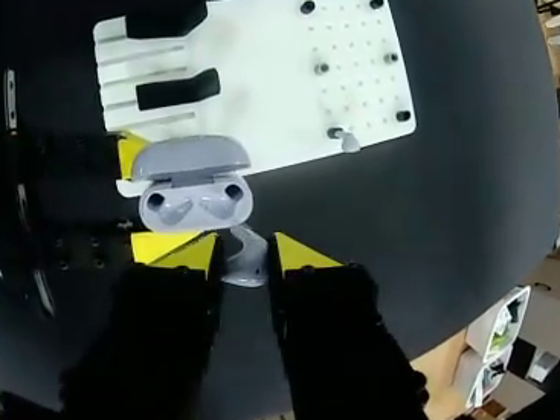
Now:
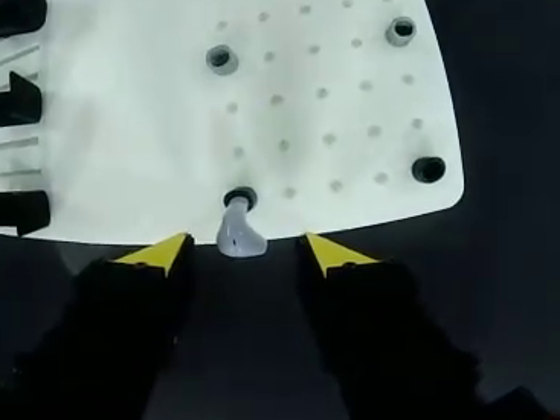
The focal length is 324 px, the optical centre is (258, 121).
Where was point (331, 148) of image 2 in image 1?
[366, 108]
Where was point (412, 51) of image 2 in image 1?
[394, 66]
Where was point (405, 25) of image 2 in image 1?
[394, 55]
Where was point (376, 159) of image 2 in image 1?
[382, 112]
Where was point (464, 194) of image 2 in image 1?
[416, 127]
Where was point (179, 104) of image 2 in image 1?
[299, 89]
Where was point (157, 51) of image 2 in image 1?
[283, 60]
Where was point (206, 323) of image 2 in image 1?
[313, 207]
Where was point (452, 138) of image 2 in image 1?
[409, 103]
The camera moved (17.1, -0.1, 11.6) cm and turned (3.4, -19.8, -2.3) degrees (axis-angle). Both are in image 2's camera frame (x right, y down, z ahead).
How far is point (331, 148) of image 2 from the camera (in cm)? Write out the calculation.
In image 1: (366, 108)
Lens distortion: small
Corrected for the turn = (366, 108) rotated by (-3.4, 19.8, 2.3) degrees = (513, 135)
Disparity in x = 513 - 331 = 182 px
Pixels from centre = 513 - 258 = 255 px
Depth = (focal length × move right - pixels from centre × move ahead) / disparity = (324 × 17.1 - 255 × 11.6) / 182 = (5540.4 - 2958) / 182 = 2582.4 / 182 = 14.2 cm
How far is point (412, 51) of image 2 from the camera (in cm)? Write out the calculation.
In image 1: (394, 66)
Lens distortion: too large to triangulate
Depth by eye ≈ 13.2 cm
